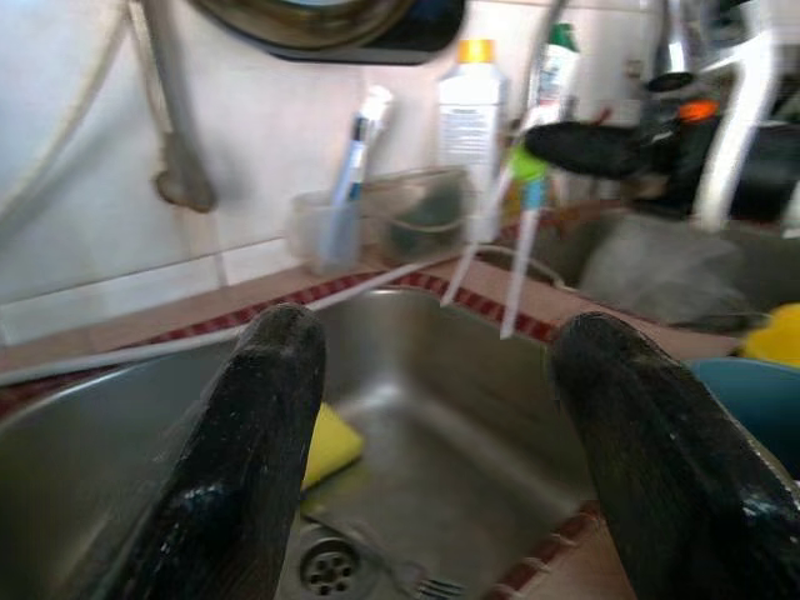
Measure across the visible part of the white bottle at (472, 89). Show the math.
Physical span ~ 15.2 cm
Edge pixels: (471, 181), (473, 40)
Span in the image = sqrt((473 - 471)**2 + (181 - 40)**2) = 141 px
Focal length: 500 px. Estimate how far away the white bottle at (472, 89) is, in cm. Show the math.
Depth = focal length * physical span / span in the image = 500 * 15.2 / 141 = 53.9 cm
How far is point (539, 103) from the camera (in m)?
0.69
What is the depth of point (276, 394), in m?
0.07
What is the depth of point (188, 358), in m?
0.42
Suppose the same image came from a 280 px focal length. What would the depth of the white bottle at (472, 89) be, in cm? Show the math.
Depth = focal length * physical span / span in the image = 280 * 15.2 / 141 = 30.2 cm
